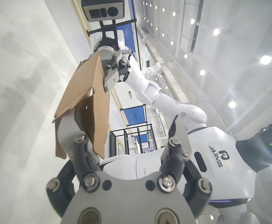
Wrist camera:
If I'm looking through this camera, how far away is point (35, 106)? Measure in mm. 248 mm
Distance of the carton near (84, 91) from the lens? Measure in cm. 10.5 cm
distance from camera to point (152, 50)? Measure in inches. 239.9 in
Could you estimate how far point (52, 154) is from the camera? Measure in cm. 27.5 cm
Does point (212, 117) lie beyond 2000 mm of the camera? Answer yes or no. Yes
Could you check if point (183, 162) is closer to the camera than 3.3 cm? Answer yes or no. No
